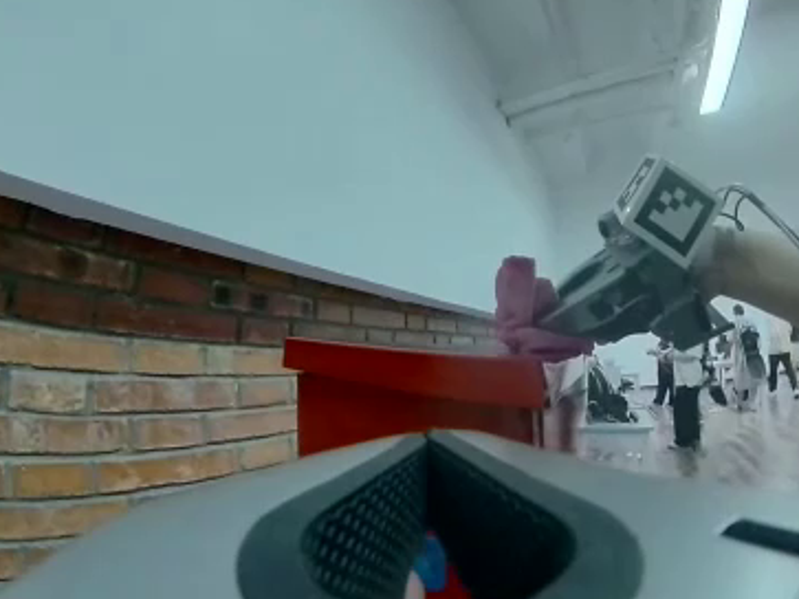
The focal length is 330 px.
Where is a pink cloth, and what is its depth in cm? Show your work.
Pixel: (522, 296)
Opposite edges: (501, 338), (555, 300)
Size in pixels = √((555 - 501)² + (338 - 300)²) = 66 px
True size ≈ 6.2 cm
Depth = focal length · true size / size in pixels = 330 · 6.2 / 66 = 31.0 cm
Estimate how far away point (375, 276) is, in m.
0.734
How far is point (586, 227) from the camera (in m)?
2.932
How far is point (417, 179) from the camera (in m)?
0.965
